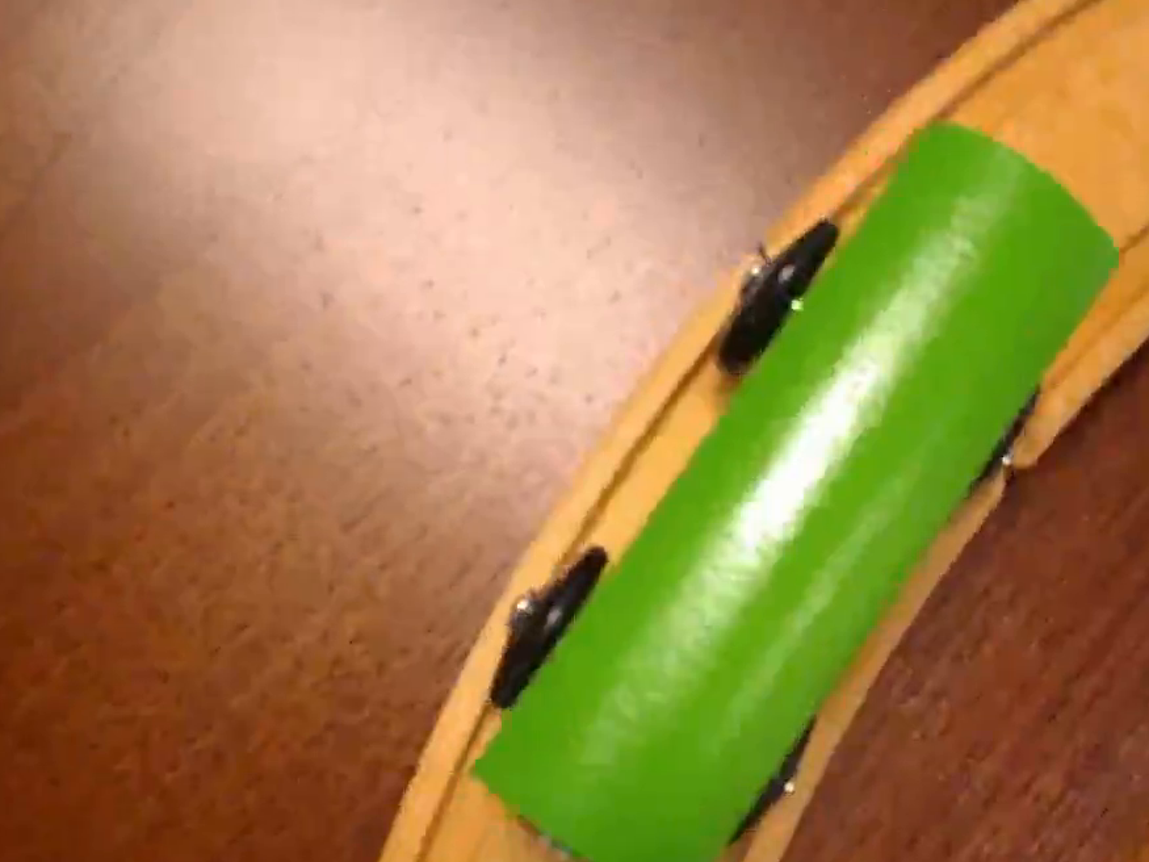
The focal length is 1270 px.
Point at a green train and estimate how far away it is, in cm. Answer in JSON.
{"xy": [657, 685], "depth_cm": 11.7}
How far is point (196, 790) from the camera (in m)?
0.145
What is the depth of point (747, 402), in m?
0.122
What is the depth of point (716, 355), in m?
0.142
